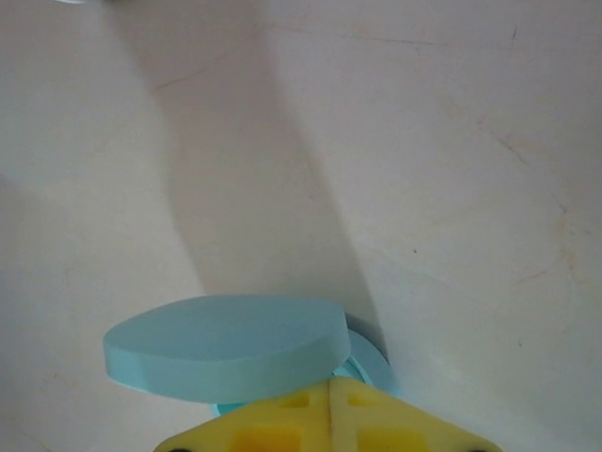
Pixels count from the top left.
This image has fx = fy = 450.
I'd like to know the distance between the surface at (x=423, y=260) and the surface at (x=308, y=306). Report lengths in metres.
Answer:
0.030 m
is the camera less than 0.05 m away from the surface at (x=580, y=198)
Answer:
nope
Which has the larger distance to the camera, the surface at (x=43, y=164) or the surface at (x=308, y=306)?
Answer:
the surface at (x=43, y=164)
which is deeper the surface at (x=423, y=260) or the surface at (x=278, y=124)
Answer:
the surface at (x=278, y=124)
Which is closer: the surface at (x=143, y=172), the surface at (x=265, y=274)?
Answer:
the surface at (x=265, y=274)
